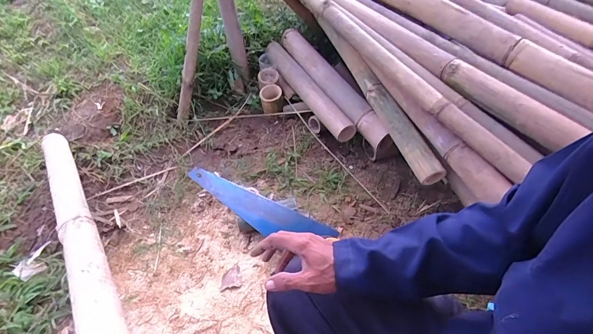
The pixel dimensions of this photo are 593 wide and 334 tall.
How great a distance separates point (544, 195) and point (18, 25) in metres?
2.06

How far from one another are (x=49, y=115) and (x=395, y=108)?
46.46 inches

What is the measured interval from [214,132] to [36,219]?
577 mm

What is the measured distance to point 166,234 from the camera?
868 mm

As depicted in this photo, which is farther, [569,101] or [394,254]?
[569,101]

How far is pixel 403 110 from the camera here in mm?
812

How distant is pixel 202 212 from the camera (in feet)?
2.98

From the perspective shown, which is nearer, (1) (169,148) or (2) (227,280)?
(2) (227,280)

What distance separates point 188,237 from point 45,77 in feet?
3.10

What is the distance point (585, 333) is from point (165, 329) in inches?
29.28

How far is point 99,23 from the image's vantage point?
4.499 ft

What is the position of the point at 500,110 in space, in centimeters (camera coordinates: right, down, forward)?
(44.0, -12.3, 66.4)

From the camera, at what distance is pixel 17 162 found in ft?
3.23

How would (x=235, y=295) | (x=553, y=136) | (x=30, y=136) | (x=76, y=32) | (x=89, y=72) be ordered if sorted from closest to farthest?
(x=553, y=136), (x=235, y=295), (x=30, y=136), (x=89, y=72), (x=76, y=32)

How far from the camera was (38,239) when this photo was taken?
86.3cm

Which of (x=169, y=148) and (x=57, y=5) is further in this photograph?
(x=57, y=5)

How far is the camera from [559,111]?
1.997ft

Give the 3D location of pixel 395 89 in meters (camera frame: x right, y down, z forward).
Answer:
(0.255, -0.199, 0.792)

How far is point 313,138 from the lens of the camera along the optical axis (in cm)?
104.1

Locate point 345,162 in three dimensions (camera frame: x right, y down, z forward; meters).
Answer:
(0.160, -0.016, 1.007)

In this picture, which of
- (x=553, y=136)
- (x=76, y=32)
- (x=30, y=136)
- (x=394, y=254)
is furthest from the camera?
(x=76, y=32)

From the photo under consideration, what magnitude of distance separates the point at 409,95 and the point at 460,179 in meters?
0.23

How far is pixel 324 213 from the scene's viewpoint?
0.88m
